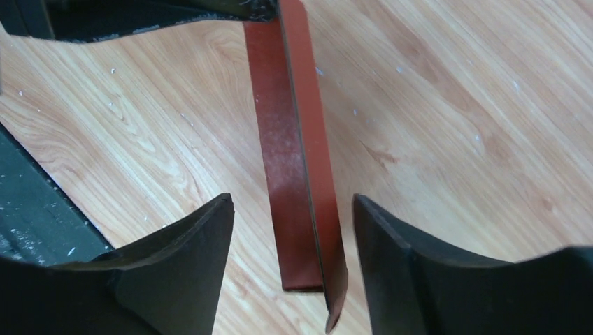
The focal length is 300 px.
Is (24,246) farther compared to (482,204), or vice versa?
(24,246)

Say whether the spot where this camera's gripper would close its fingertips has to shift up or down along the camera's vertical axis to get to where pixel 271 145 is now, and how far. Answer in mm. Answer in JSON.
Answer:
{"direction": "up", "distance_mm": 27}

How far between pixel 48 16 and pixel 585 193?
284 millimetres

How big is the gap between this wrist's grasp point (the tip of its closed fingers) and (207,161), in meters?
0.096

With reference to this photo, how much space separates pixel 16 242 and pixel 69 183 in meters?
0.069

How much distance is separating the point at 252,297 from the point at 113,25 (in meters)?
0.200

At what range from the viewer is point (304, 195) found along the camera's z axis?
12.7cm

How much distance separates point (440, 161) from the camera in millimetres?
203

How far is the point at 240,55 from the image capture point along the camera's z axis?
213 millimetres

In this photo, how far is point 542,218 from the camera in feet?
0.649

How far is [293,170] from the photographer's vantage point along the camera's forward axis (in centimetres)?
12.8

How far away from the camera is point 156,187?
0.230 meters

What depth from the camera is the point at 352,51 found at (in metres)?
0.203

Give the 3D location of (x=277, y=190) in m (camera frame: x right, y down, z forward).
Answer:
(-0.007, 0.011, 0.133)

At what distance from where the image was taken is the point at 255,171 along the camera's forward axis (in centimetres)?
21.9

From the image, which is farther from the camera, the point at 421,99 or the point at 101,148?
the point at 101,148

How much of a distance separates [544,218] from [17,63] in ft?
1.326

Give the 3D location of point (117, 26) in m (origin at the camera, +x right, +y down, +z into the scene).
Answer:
(-0.057, -0.045, 0.096)

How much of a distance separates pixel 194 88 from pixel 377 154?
14.0cm

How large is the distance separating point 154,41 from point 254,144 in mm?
106

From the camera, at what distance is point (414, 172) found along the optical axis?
20.5cm

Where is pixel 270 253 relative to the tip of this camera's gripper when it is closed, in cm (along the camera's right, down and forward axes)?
(-1.1, 4.8, 7.5)

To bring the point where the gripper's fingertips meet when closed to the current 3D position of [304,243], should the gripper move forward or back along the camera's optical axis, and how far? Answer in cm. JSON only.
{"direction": "back", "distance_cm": 1.9}

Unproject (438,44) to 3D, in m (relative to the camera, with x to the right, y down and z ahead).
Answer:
(0.095, -0.080, 0.196)

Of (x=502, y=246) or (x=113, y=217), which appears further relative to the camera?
(x=113, y=217)
